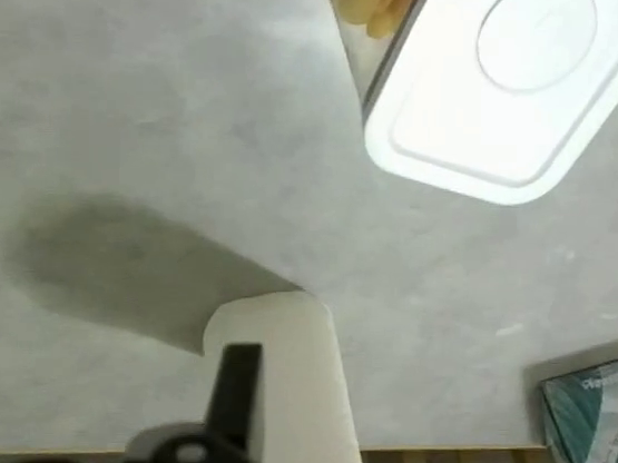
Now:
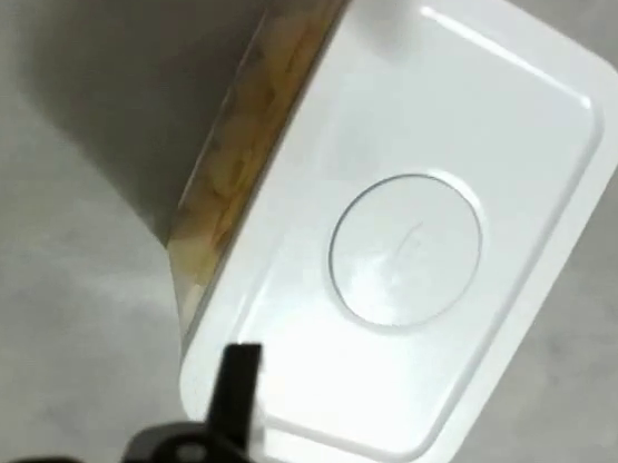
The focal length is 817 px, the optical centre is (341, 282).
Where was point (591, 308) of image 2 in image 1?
out of view
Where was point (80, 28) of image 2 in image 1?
out of view
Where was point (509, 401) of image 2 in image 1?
[612, 118]
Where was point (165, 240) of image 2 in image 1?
out of view
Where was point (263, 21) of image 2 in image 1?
out of view
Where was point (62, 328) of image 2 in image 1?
[245, 64]
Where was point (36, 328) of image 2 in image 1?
[224, 64]
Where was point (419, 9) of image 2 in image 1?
out of view
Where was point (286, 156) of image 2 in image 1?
out of view
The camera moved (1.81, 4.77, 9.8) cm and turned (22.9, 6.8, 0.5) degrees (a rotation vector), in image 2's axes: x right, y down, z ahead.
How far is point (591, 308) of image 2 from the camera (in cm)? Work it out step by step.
Same point in image 1: out of view, so can't triangulate
Estimated depth ≈ 48.2 cm
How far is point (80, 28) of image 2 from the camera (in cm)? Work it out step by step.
Same point in image 1: out of view, so can't triangulate
Estimated depth ≈ 36.3 cm
